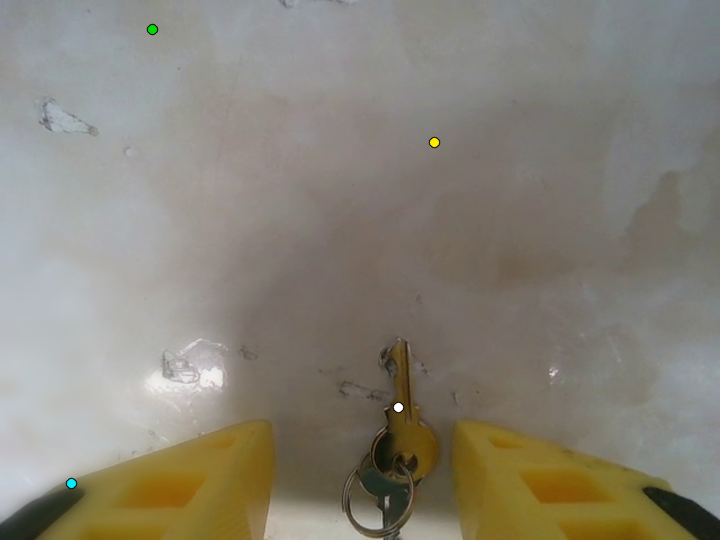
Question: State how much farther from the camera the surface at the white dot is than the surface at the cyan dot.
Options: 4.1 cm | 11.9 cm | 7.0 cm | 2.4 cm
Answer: 2.4 cm

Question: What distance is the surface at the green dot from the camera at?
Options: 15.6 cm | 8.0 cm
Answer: 8.0 cm

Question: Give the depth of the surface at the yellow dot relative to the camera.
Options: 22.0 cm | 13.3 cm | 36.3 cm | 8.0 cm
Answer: 8.0 cm

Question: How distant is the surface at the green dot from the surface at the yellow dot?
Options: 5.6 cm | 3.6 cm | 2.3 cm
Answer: 5.6 cm

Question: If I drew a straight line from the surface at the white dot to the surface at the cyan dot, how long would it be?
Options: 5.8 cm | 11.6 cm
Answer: 5.8 cm

